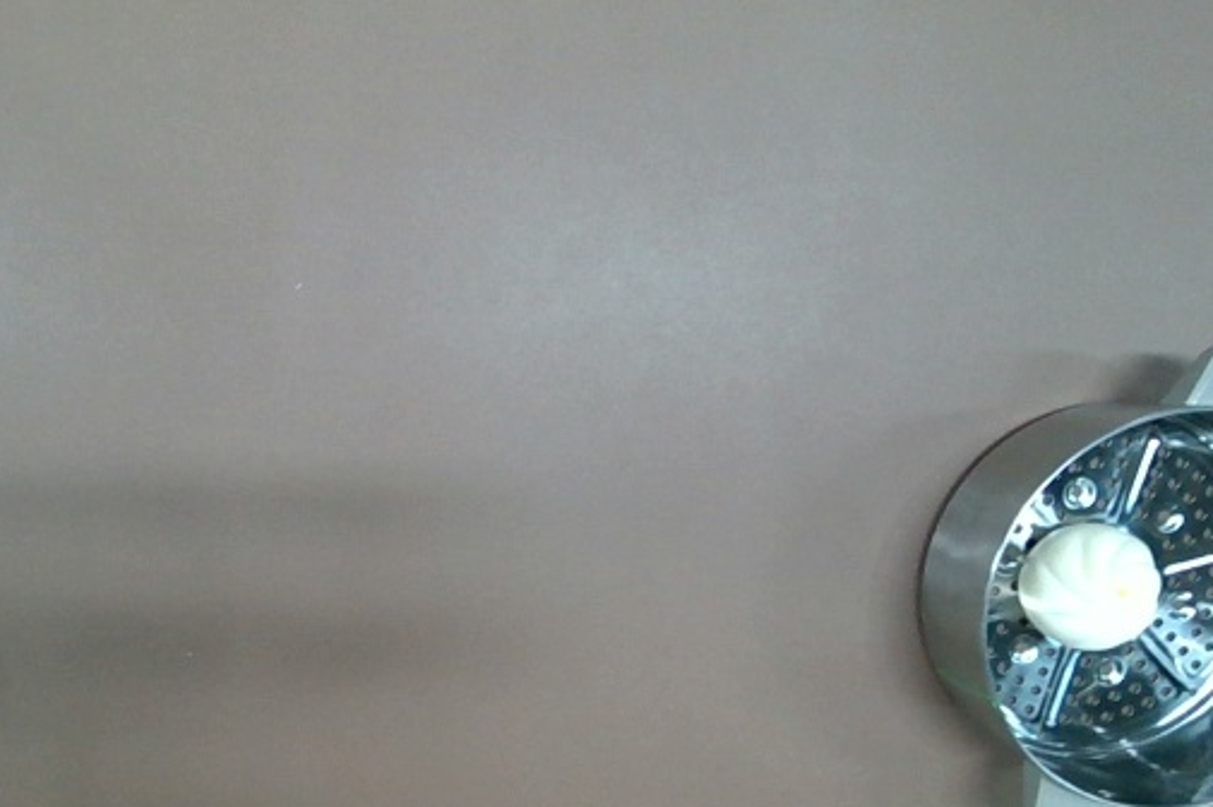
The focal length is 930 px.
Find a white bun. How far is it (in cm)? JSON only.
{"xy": [1086, 582], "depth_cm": 55.1}
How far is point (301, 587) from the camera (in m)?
0.584
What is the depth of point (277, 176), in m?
0.545
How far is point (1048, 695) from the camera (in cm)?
60.0
